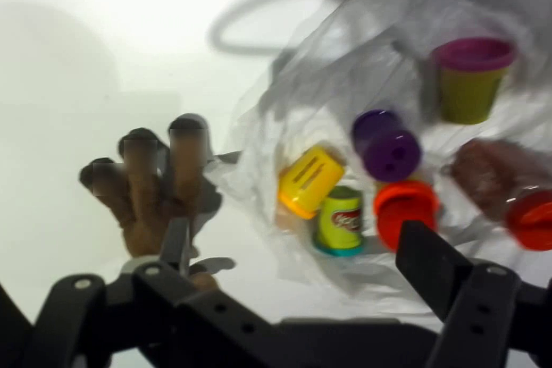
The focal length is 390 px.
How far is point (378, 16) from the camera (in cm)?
27.8
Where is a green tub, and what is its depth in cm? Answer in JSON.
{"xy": [340, 222], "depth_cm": 36.5}
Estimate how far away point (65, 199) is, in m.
0.43
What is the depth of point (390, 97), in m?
0.34
